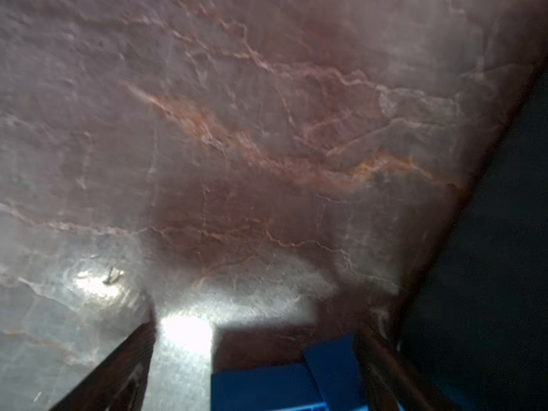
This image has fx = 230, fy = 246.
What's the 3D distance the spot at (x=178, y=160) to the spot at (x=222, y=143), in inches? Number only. 0.7
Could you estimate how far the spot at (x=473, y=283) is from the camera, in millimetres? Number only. 100
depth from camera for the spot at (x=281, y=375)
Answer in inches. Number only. 4.2
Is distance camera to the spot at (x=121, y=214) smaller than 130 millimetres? Yes
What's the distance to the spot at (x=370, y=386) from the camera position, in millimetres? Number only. 87
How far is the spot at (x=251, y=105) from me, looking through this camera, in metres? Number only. 0.090
